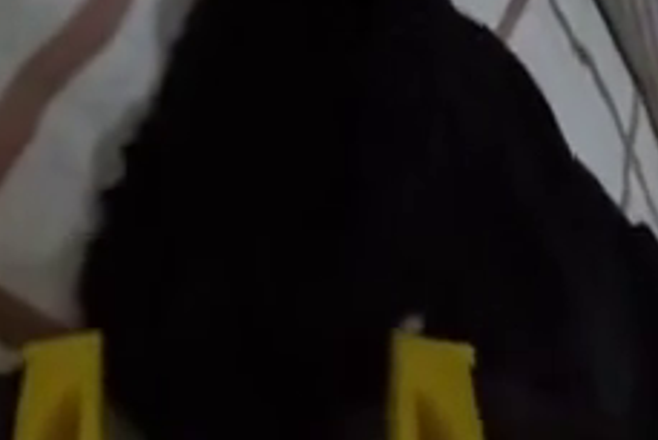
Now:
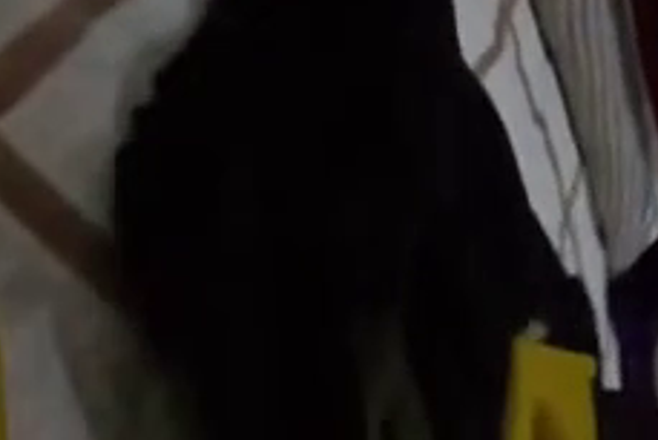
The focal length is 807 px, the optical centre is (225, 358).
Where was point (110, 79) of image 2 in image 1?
[76, 168]
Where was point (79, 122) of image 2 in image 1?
[47, 227]
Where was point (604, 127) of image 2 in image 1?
[656, 48]
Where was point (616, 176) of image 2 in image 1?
out of view
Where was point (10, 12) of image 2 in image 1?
out of view
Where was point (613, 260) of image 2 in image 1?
out of view
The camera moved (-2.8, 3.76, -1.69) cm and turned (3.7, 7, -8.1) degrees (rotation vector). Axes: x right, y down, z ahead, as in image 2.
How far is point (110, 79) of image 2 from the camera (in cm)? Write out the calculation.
Match in image 1: (76, 168)
Lens distortion: too large to triangulate
Estimated depth ≈ 24.2 cm
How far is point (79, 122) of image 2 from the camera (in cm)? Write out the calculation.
Match in image 1: (47, 227)
Lens distortion: too large to triangulate
Estimated depth ≈ 23.3 cm
